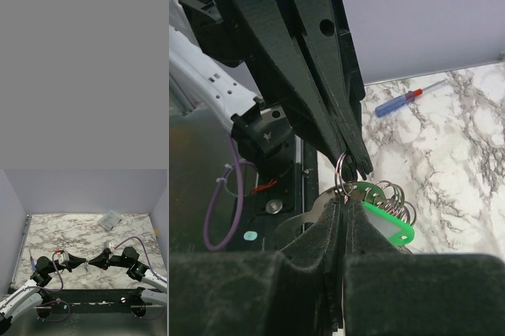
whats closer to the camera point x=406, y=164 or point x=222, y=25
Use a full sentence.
For point x=406, y=164 versus point x=222, y=25, closer to the camera is point x=222, y=25.
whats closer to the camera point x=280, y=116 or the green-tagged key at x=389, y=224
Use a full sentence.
For point x=280, y=116 versus the green-tagged key at x=389, y=224, closer to the camera is the green-tagged key at x=389, y=224.
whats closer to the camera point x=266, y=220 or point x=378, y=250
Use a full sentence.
For point x=266, y=220 versus point x=378, y=250, closer to the camera is point x=378, y=250.
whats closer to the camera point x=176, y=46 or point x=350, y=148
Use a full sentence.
For point x=176, y=46 versus point x=350, y=148, closer to the camera is point x=350, y=148.
